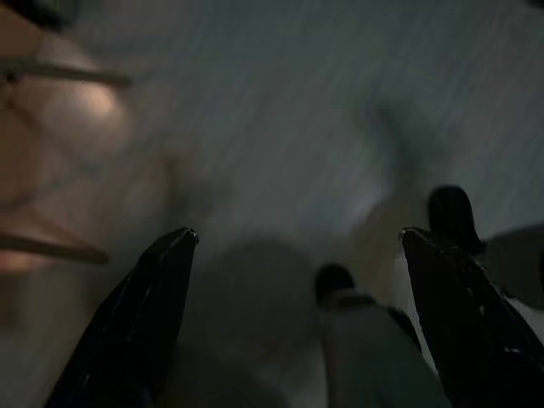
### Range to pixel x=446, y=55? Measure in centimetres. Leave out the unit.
61.2

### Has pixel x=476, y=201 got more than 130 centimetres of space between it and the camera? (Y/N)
N

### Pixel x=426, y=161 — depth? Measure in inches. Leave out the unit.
24.4

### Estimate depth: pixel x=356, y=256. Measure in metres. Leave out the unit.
0.637

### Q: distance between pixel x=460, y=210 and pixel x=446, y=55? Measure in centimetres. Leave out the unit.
27.5

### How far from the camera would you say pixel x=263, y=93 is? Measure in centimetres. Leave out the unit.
64.4

